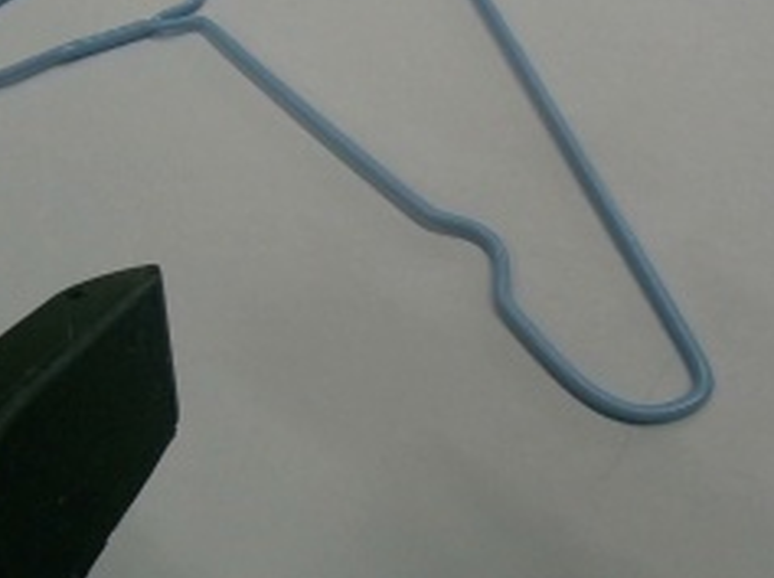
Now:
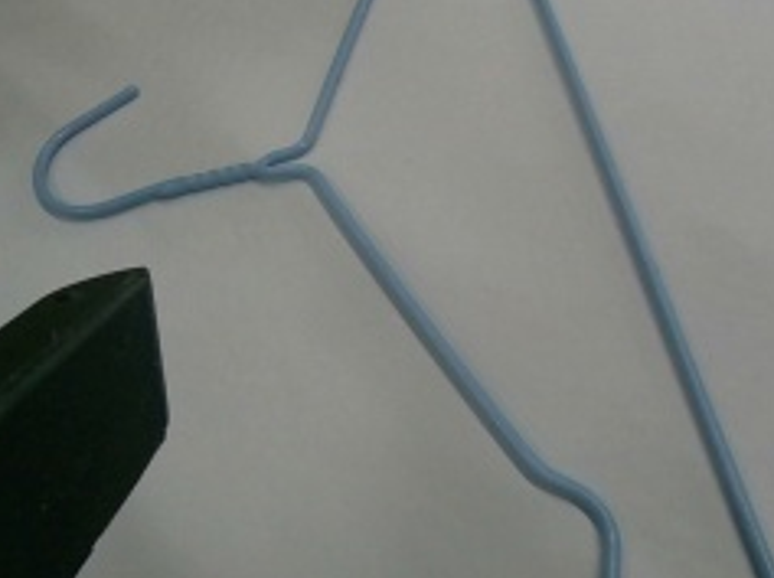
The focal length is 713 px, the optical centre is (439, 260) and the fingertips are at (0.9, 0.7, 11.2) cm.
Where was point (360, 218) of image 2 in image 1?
[253, 52]
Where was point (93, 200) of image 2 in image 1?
out of view
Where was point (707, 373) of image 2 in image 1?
[574, 124]
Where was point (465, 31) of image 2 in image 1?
out of view
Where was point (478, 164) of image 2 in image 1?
out of view
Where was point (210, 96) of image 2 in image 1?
out of view
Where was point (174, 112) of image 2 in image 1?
out of view
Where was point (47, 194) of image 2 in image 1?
out of view
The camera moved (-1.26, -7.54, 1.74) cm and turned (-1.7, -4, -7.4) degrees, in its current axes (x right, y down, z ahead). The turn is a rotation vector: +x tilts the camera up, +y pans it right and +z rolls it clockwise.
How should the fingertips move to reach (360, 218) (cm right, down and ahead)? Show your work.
Same point in image 1: (253, 52)
Lens distortion: small
Without the rotation = (253, 52) rotated by (1.7, 4, 7.4) degrees = (333, 13)
Shift in y = 13 - 218 = -205 px
Pixels from centre = 13 - 260 = -247 px
Depth = (focal length * move down - pixels from centre * move ahead) / shift = (713 * (-7.54) - (-247) * 1.74) / (-205) = (-5376.02 - (-429.78)) / (-205) = -4946.24 / (-205) = 24.1 cm
Right of the camera = (x - centre x) * depth / focal length = (360 - 439) * 24.1 / 713 = -2.7 cm
Down from the camera = (y - centre y) * depth / focal length = (218 - 260) * 24.1 / 713 = -1.4 cm
Offset = (right, down, depth) - fingertips = (-2.7, -1.4, 24.1) - (0.9, 0.7, 11.2) = (-3.6, -2.1, 12.9) cm
If I closed now, would that point be between the fingertips? no
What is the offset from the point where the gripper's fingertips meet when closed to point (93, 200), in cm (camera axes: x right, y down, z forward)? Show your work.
Same point in image 1: out of view, so can't triangulate
Depth by eye: about 25.2 cm
Right of the camera = (x - centre x) * depth / focal length = (93 - 439) * 25.2 / 713 = -12.2 cm
Down from the camera = (y - centre y) * depth / focal length = (200 - 260) * 25.2 / 713 = -2.1 cm
Offset = (right, down, depth) - fingertips = (-12.2, -2.1, 25.2) - (0.9, 0.7, 11.2) = (-13.1, -2.8, 14.0) cm
If I closed now, would that point be between the fingertips? no
